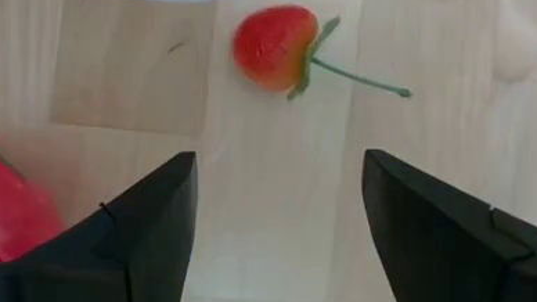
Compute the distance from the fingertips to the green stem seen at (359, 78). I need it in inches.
The Euclidean distance from the gripper fingertips to the green stem seen at (359, 78) is 2.1 inches.
